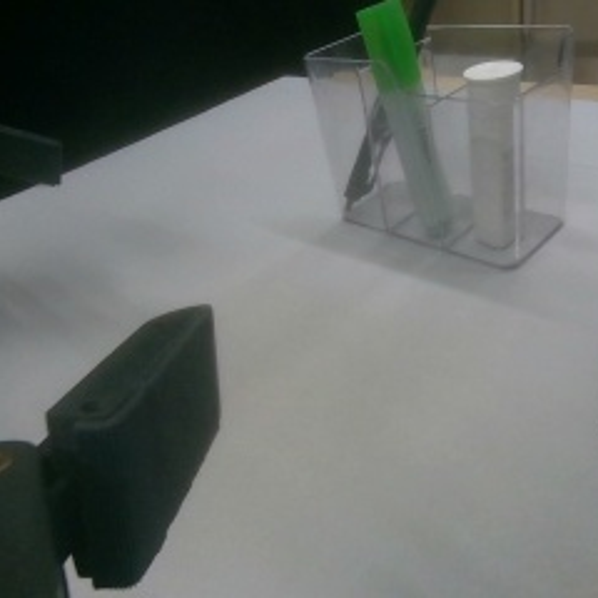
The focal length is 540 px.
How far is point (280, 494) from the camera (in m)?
0.194
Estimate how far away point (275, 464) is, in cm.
20.5
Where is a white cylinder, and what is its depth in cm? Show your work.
Pixel: (494, 78)
Endpoints: (485, 242), (493, 63)
Size in the image = √((493 - 485)² + (242 - 63)²) = 179 px
True size ≈ 8.4 cm
Distance = focal length · true size / size in the image = 540 · 8.4 / 179 = 25.3 cm
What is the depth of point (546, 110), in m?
0.244
